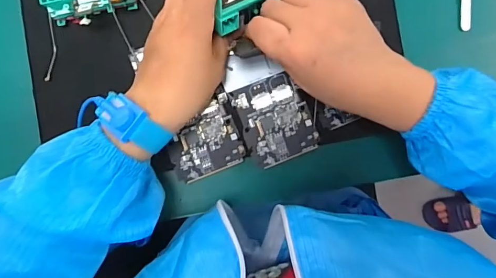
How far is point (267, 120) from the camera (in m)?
0.361
